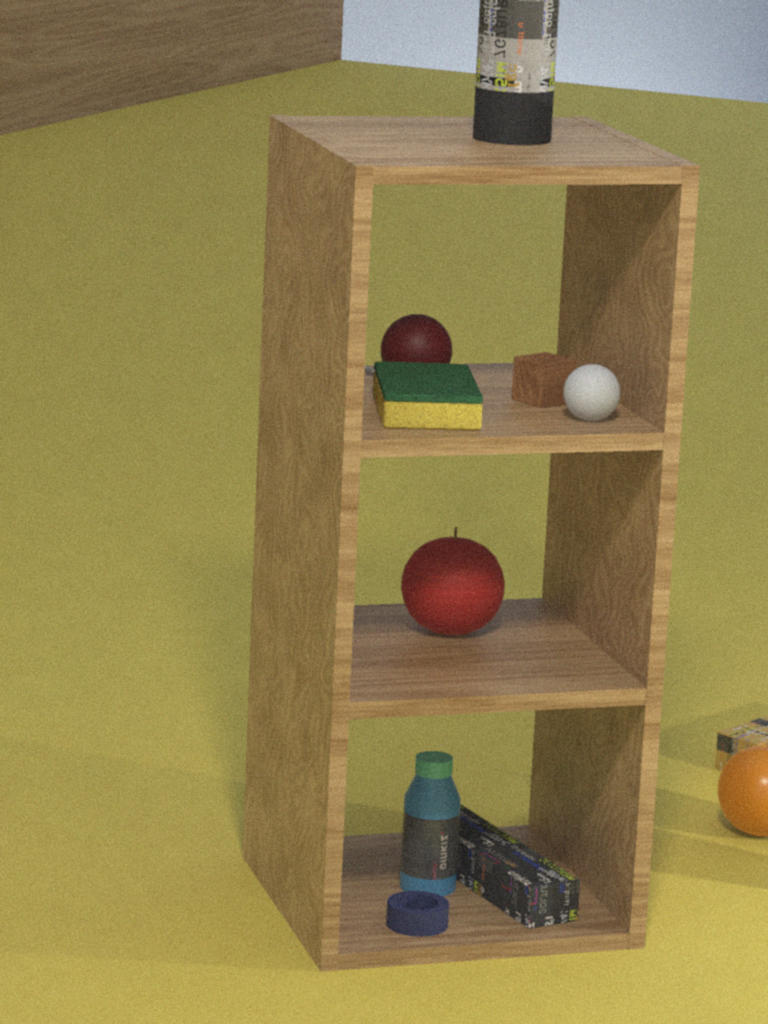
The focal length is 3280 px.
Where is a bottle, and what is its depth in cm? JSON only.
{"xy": [430, 826], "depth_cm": 260.6}
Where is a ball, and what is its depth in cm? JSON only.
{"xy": [591, 392], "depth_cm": 246.5}
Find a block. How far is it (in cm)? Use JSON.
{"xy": [541, 378], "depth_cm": 251.9}
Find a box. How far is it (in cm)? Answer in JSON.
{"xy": [514, 875], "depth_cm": 258.0}
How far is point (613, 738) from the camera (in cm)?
258.8
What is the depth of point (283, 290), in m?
2.544
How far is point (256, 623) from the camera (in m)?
2.657
